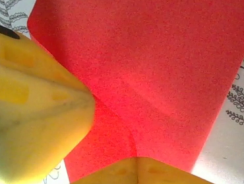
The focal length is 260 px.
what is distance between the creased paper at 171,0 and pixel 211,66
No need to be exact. 3 cm.
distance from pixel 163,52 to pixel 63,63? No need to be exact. 5 cm.
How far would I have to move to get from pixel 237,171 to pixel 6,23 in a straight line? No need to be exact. 14 cm.
